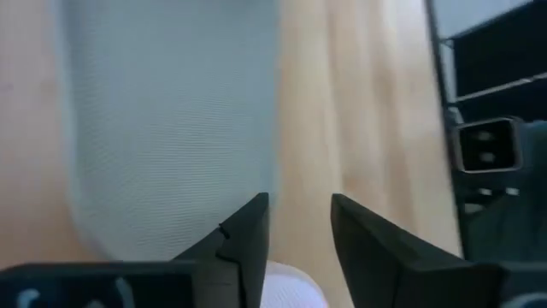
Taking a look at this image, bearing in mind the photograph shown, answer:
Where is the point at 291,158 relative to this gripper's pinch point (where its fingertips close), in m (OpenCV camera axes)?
(-0.001, -0.018, 0.050)

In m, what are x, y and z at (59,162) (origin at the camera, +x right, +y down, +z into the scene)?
(-0.081, 0.002, 0.103)

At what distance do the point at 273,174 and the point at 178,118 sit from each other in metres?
0.06

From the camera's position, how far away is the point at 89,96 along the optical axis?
0.11 meters

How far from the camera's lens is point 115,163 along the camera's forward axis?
113 millimetres

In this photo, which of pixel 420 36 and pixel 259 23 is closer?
pixel 259 23

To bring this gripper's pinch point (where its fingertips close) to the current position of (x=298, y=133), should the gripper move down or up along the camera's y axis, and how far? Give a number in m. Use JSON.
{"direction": "up", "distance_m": 0.033}

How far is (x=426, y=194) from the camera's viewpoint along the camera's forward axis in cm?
23.0

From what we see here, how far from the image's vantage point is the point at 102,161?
0.11 meters

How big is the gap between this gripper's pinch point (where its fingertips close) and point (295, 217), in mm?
49

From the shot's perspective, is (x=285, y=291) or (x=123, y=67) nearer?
(x=123, y=67)

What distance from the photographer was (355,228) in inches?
3.17

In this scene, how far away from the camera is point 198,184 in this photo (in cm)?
13.0

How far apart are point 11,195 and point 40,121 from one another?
28 mm

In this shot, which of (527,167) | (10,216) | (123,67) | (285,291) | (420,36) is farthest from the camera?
(420,36)

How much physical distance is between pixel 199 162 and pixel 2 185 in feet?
0.23

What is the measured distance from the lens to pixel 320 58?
0.598 ft

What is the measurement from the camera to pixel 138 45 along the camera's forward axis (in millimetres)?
123

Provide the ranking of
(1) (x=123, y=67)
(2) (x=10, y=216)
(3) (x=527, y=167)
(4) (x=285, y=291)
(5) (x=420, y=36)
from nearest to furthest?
(2) (x=10, y=216) → (1) (x=123, y=67) → (4) (x=285, y=291) → (3) (x=527, y=167) → (5) (x=420, y=36)

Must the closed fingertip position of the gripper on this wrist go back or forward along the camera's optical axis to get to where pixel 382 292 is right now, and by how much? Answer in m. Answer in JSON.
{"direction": "back", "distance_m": 0.043}

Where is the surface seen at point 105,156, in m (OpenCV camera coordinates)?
(-0.069, 0.000, 0.111)

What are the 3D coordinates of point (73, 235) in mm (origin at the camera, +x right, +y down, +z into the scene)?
(-76, 30, 103)

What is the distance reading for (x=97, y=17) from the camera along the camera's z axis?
0.12 metres

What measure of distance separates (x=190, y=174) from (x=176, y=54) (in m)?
0.06

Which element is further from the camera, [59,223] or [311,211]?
[311,211]

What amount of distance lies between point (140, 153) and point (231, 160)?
0.137 ft
